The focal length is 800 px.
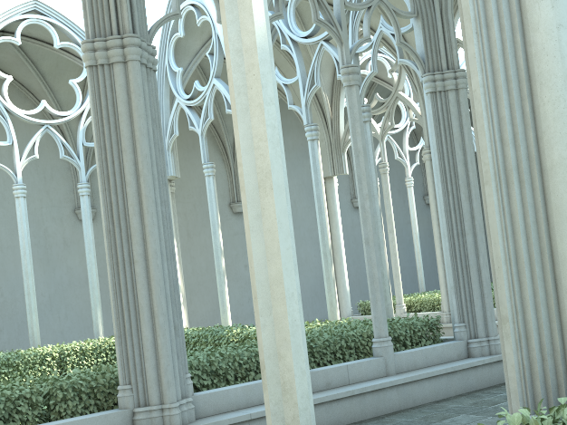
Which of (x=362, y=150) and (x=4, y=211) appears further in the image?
(x=4, y=211)

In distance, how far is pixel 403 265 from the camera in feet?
88.7

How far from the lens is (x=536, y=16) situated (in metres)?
3.87

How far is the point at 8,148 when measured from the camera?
1998 centimetres

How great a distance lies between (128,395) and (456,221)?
4.91 meters

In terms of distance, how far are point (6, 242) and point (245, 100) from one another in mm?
17819

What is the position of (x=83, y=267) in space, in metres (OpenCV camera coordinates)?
(-5.06, 1.41, 20.62)

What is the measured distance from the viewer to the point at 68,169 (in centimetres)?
2077

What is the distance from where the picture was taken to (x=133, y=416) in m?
7.44

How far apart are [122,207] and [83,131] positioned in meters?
9.55

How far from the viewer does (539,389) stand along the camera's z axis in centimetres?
376

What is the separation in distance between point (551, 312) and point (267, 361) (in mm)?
1582

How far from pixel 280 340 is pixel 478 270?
7.67m

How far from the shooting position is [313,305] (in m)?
24.6

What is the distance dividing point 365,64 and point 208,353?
1582 centimetres

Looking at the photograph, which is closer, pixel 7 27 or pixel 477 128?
pixel 477 128

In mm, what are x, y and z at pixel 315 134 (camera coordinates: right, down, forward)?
(520, -1246, 12938)

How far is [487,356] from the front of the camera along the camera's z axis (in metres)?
9.98

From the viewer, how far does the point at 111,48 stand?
7740 mm

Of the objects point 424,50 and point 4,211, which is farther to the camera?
point 4,211

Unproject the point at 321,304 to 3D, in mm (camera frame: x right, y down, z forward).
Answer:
(1169, 2867, 24791)

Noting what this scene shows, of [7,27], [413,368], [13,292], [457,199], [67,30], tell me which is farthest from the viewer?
[13,292]

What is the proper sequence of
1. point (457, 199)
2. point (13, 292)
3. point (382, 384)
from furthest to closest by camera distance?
point (13, 292) > point (457, 199) > point (382, 384)
